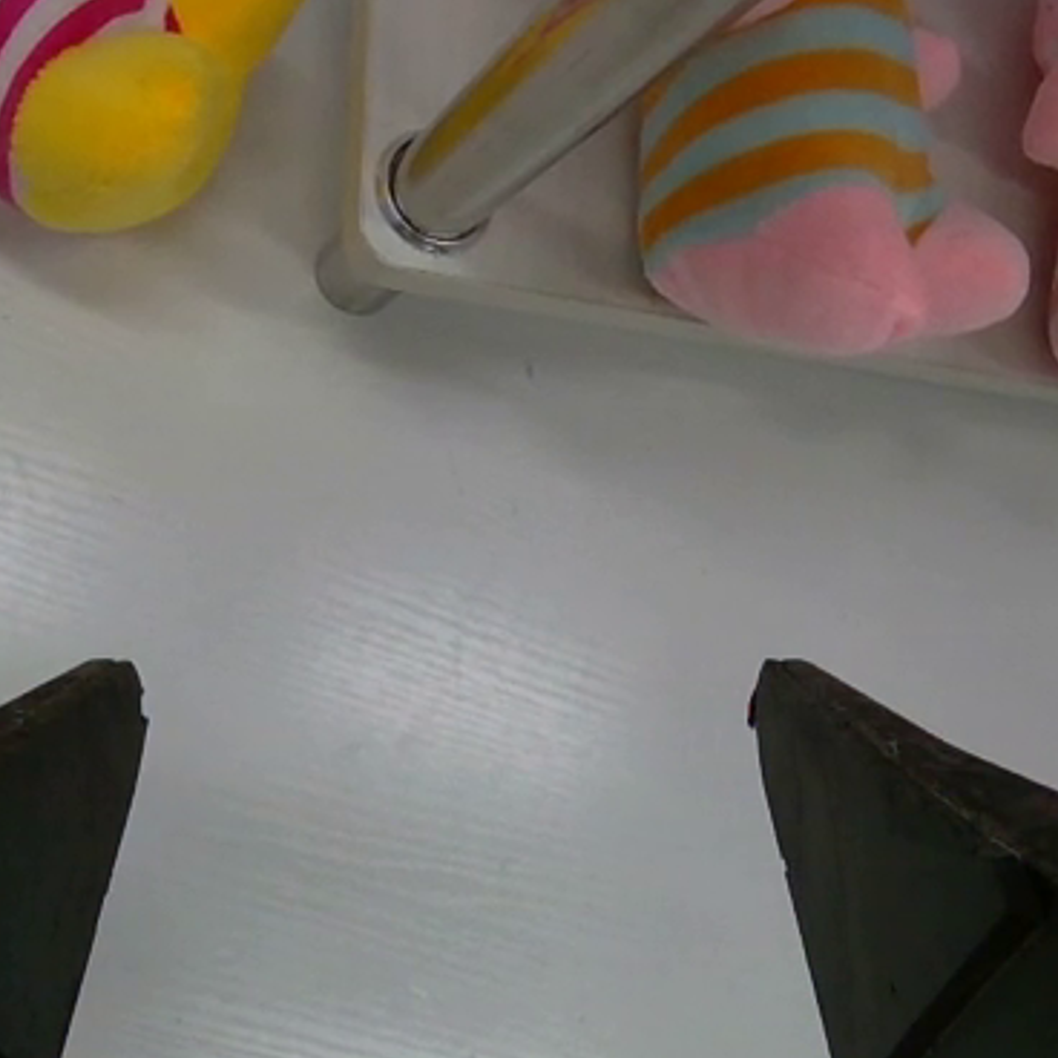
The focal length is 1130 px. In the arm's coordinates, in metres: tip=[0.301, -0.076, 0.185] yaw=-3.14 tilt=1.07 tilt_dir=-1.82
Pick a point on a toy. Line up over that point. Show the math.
Toy: pixel (58, 27)
Going straight down, the gripper lands at: (202, 694)
Gap right in the picture ≈ -0.048 m
Gap up in the picture ≈ 0.139 m
Picture right, in the arm's axes = (cos(yaw), sin(yaw)) = (cos(-3.14), sin(-3.14)) = (-1.000, -0.002)
Picture up, in the arm's axes = (-sin(yaw), cos(yaw)) = (0.002, -1.000)
Move = gap right × picture right + gap up × picture up = -0.048 × (-1.000, -0.002) + 0.139 × (0.002, -1.000) = (0.048, -0.139) m
Goal = tip + move = (0.301, -0.076) + (0.048, -0.139) = (0.349, -0.215) m
Length of the move = √(0.048² + (-0.139)²) = 0.147 m
Lined up before the move (within 0.02 m)? 0.147 ≥ 0.02, so no
